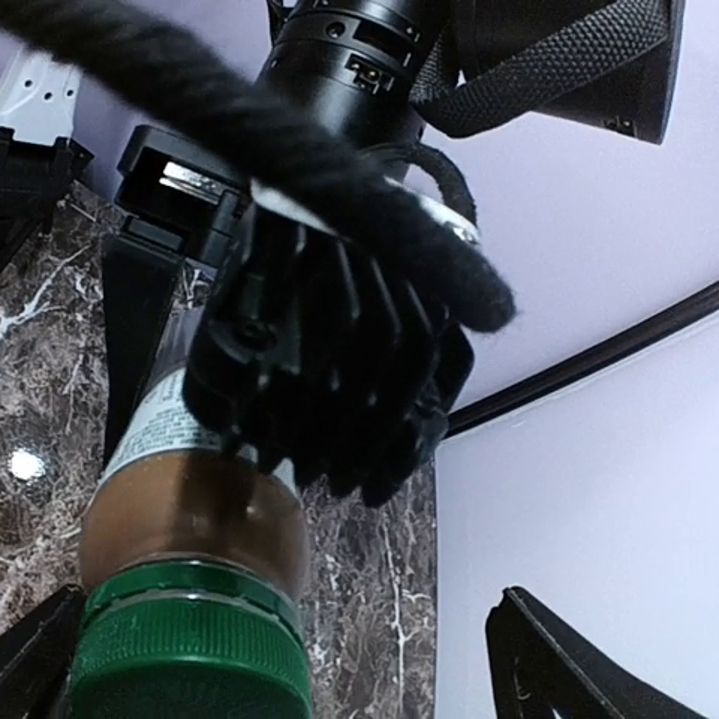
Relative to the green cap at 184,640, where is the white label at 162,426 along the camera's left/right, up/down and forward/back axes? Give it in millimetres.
left by 13 mm; up by 25 mm; forward by 43 mm

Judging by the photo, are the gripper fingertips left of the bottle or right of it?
right

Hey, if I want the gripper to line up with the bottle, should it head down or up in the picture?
up

